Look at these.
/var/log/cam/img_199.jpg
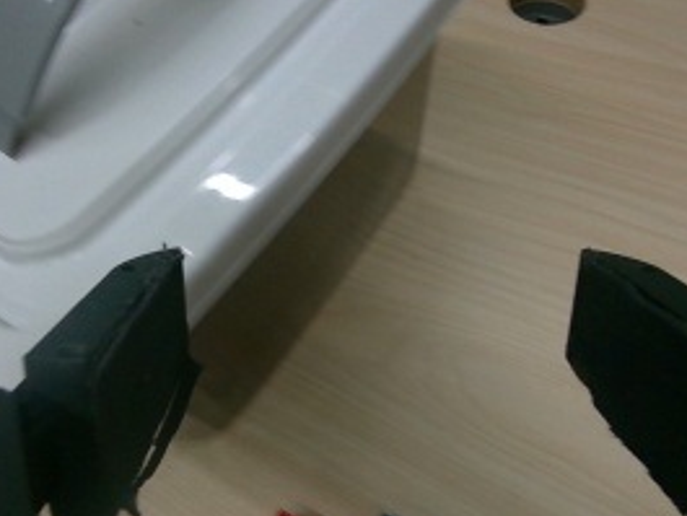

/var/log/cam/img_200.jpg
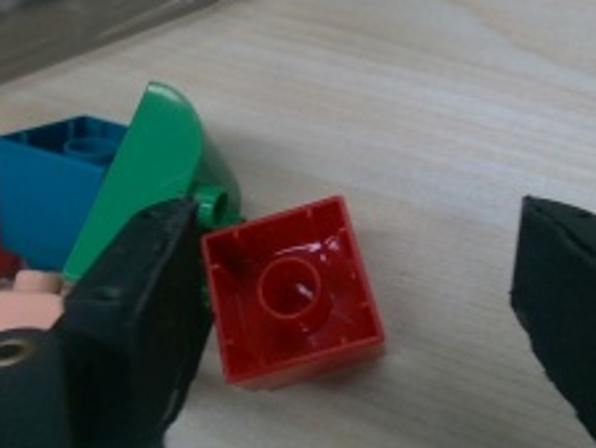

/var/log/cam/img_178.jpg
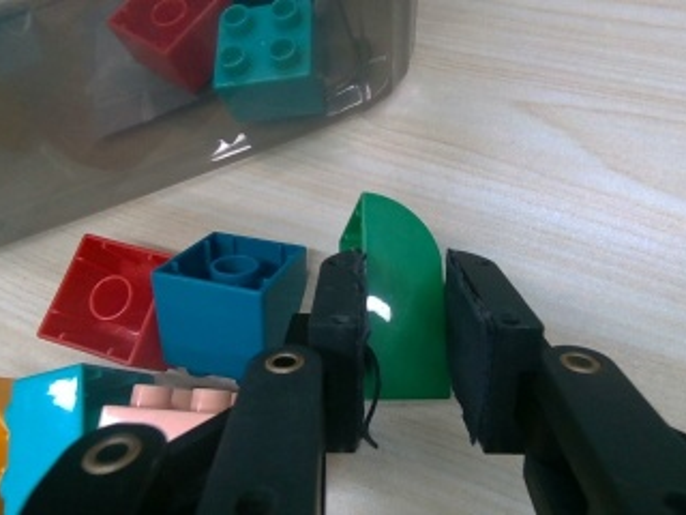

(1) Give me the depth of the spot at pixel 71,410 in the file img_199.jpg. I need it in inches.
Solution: 2.6
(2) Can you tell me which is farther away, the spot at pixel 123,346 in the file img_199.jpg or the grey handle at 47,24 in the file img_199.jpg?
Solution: grey handle at 47,24 in the file img_199.jpg
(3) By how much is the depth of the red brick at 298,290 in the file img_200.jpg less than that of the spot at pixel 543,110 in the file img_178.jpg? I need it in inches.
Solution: 1.0
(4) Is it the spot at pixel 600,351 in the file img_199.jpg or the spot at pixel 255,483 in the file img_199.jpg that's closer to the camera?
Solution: spot at pixel 600,351 in the file img_199.jpg
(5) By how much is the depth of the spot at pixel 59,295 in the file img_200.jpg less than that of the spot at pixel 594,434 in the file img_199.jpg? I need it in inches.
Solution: 4.6
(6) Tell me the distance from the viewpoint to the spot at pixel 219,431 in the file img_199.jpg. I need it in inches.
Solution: 9.6
